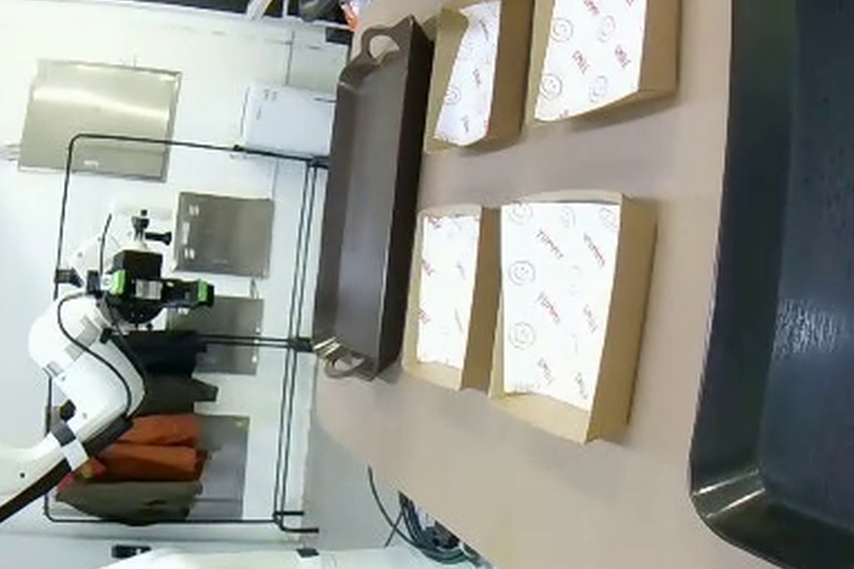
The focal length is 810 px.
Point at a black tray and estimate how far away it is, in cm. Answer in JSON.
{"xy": [386, 186], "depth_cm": 85.7}
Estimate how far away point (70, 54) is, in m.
3.84
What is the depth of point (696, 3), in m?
0.40
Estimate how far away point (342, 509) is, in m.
3.76
